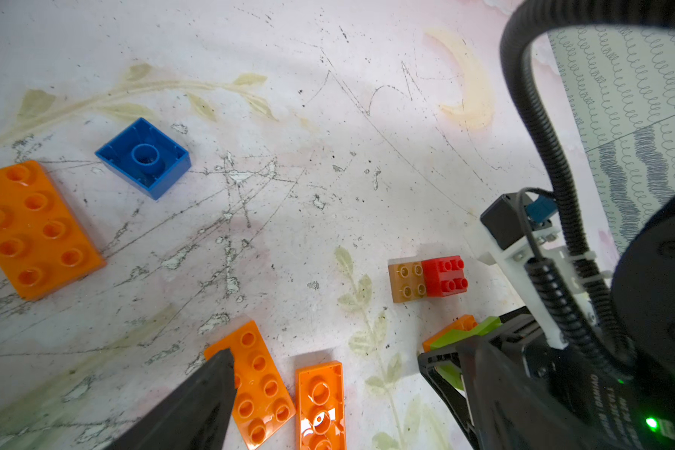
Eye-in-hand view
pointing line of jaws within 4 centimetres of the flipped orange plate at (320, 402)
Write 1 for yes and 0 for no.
0
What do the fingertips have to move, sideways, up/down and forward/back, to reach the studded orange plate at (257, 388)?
left 6.2 centimetres, then down 7.1 centimetres, then forward 3.4 centimetres
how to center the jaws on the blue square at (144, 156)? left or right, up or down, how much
left 13.1 centimetres, then up 5.0 centimetres
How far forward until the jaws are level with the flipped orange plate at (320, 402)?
3.8 centimetres
